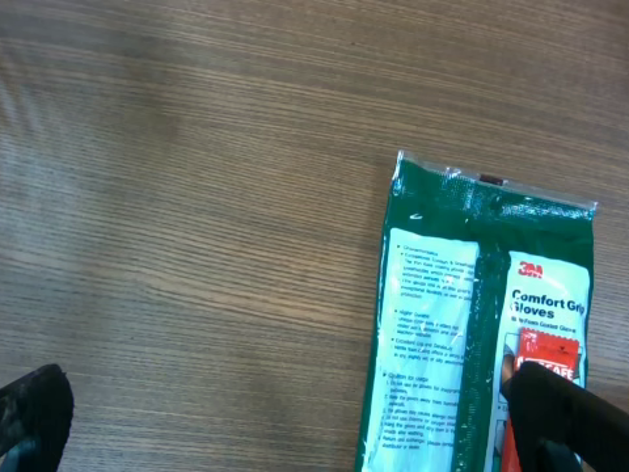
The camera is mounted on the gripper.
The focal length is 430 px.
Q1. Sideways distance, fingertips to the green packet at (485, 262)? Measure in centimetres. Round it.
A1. 11 centimeters to the right

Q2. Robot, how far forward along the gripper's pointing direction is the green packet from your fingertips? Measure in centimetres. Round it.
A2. 14 centimeters

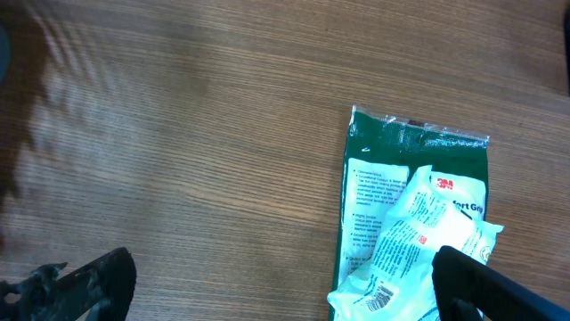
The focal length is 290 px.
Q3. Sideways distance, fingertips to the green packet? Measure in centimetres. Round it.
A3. 9 centimeters to the right

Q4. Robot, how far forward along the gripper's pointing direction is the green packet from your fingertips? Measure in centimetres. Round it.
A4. 16 centimeters

